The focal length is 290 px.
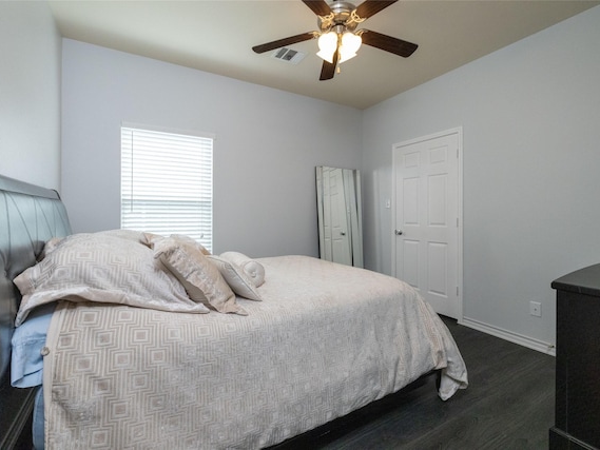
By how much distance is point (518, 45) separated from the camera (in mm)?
2774

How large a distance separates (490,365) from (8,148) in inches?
136

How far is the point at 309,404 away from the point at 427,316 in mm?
952

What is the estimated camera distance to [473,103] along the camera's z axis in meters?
3.13

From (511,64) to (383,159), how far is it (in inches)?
67.6

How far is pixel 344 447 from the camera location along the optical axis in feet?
4.96

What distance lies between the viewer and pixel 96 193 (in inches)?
111

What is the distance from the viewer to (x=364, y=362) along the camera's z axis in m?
1.53

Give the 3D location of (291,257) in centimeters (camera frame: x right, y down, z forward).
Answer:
(-9, 33, 299)

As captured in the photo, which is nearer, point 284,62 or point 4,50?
point 4,50

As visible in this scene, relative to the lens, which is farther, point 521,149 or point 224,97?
point 224,97

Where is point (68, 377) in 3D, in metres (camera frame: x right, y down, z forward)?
(-0.73, 0.48, 0.91)

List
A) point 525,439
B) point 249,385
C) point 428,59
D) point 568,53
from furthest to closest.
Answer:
point 428,59
point 568,53
point 525,439
point 249,385

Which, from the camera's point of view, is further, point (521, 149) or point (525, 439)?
point (521, 149)

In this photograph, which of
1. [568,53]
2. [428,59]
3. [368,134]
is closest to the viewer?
[568,53]

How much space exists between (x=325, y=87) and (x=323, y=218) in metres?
1.69

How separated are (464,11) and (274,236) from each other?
9.33ft

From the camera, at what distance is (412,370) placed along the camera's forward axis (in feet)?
5.54

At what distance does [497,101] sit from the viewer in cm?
294

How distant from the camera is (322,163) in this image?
13.6 ft

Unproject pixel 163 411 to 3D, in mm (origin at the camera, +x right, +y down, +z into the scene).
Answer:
(-479, 657, 1025)

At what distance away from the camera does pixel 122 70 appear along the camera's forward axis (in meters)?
2.89

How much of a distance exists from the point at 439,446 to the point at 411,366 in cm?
38
